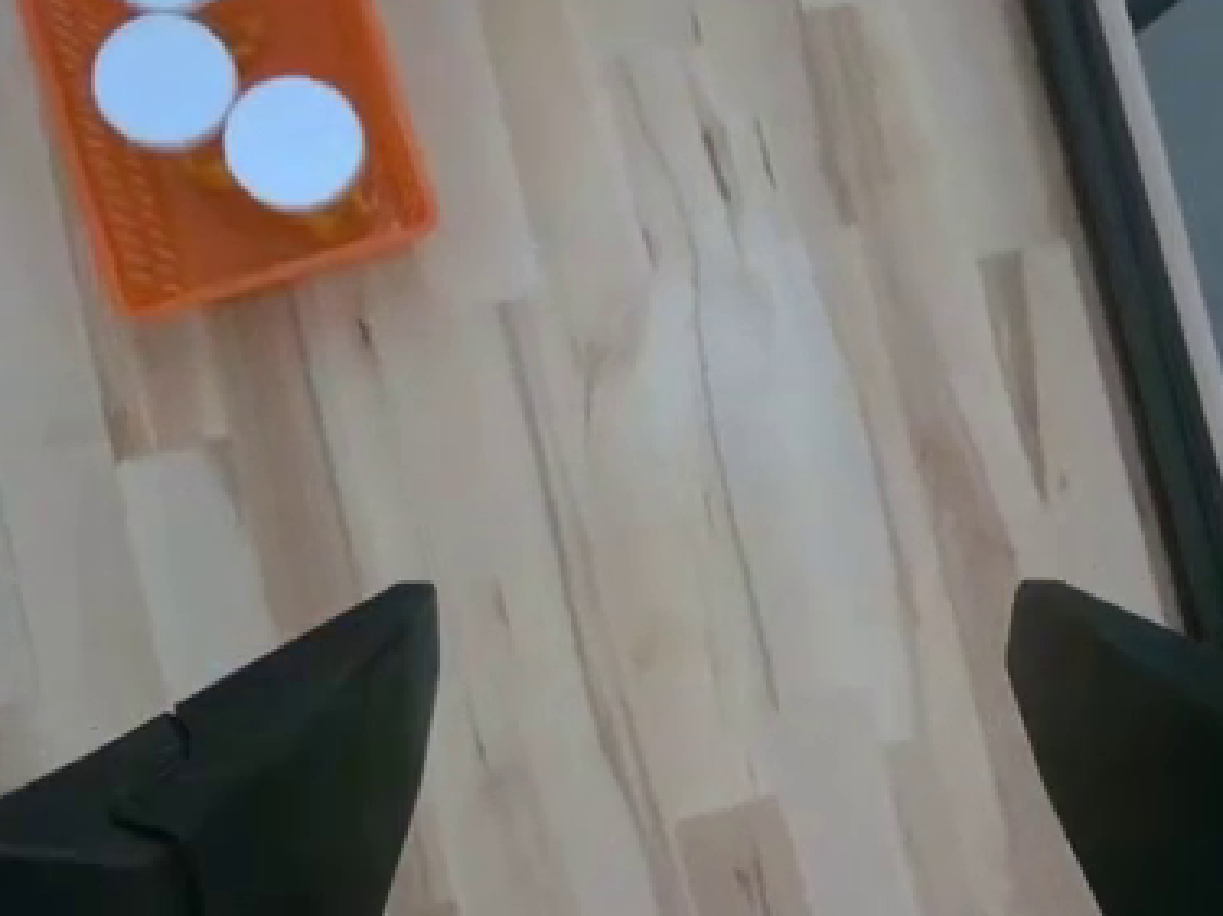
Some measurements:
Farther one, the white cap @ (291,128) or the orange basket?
The orange basket
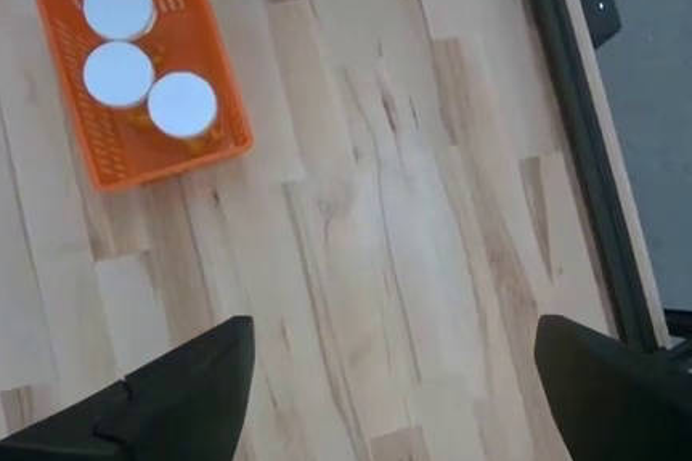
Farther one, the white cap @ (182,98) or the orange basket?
The orange basket
